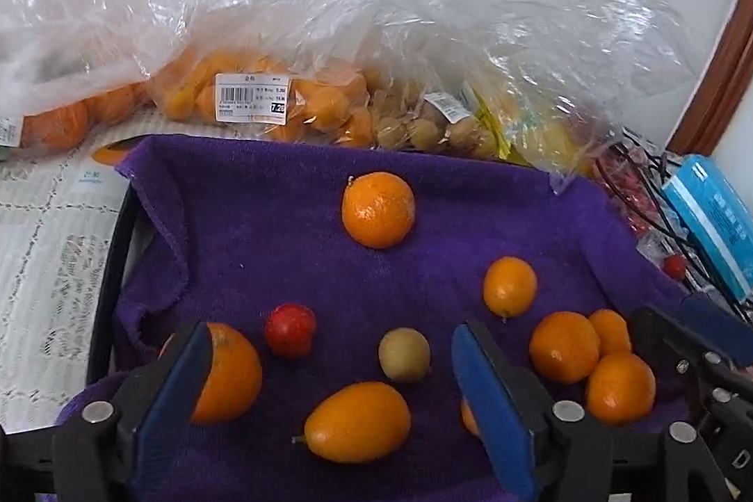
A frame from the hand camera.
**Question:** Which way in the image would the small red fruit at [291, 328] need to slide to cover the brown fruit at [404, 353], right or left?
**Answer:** right

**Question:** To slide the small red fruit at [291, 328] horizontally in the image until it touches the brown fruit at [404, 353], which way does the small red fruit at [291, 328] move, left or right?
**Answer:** right

